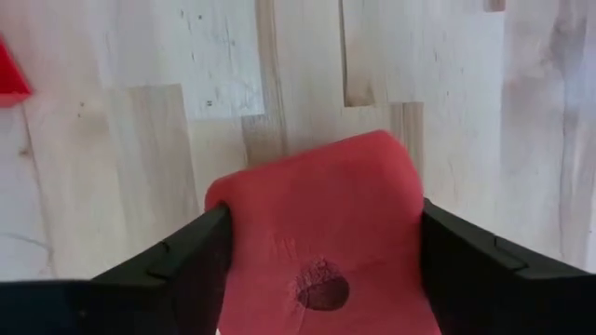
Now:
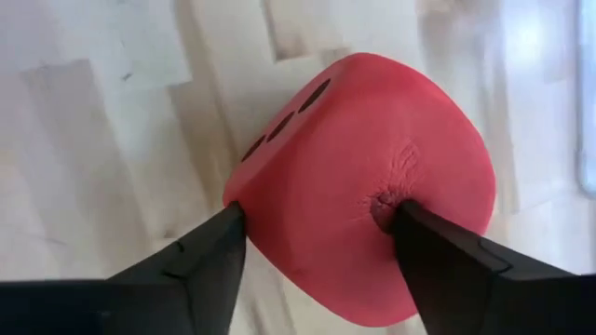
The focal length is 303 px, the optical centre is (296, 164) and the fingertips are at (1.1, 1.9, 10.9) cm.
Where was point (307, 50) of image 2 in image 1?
[376, 101]
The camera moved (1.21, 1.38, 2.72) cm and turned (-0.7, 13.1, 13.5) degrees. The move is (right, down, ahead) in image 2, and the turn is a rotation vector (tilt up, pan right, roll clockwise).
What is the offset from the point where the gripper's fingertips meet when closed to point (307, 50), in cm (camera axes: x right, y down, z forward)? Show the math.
In image 1: (376, 101)
Lens distortion: small
Without the rotation = (376, 101) rotated by (0.7, -13.1, -13.5) degrees = (289, 90)
Shift in y = 90 − 50 = 40 px
Pixels from centre = 90 − 164 = -74 px
Depth = (focal length × move down − pixels from centre × move ahead) ÷ shift = (303 × 1.38 − (-74) × 2.72) ÷ 40 = (418.14 − (-201.28)) ÷ 40 = 619.42 ÷ 40 = 15.5 cm
Right of the camera = (x − centre x) × depth ÷ focal length = (307 − 296) × 15.5 ÷ 303 = 0.6 cm
Down from the camera = (y − centre y) × depth ÷ focal length = (50 − 164) × 15.5 ÷ 303 = -5.8 cm
Offset = (right, down, depth) − fingertips = (0.6, -5.8, 15.5) − (1.1, 1.9, 10.9) = (-0.5, -7.7, 4.6) cm
If I closed now, would that point be between the fingertips? no
